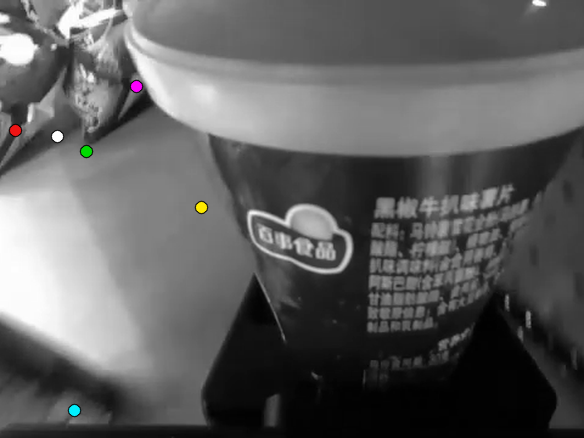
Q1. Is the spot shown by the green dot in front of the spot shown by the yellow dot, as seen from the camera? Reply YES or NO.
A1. NO.

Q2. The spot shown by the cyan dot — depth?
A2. 253 millimetres.

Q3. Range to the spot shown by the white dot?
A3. 467 millimetres.

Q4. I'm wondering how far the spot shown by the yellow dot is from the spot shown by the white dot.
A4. 226 millimetres.

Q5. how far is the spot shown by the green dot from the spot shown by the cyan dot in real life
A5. 279 millimetres.

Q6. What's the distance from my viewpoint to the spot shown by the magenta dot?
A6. 484 millimetres.

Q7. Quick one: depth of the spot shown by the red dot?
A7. 456 millimetres.

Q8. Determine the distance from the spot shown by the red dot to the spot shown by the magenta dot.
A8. 135 millimetres.

